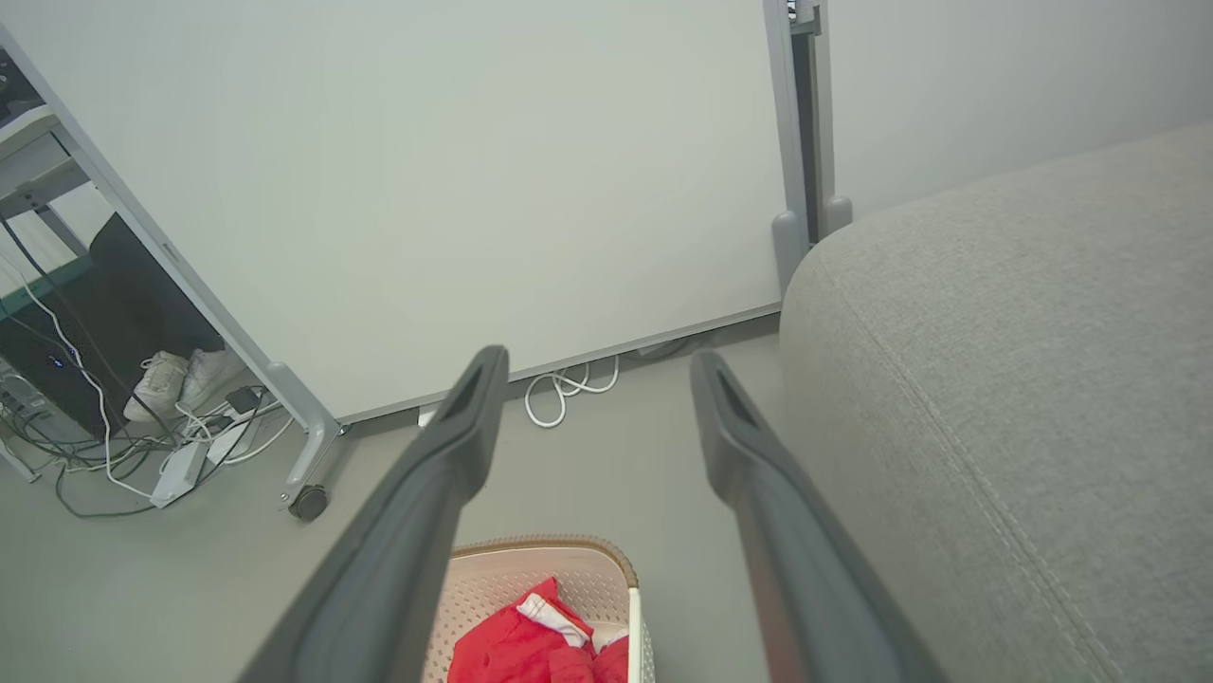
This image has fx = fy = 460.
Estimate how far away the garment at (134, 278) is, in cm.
129.2
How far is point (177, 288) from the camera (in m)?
1.380
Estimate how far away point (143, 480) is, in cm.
116.4
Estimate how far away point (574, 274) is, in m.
0.771
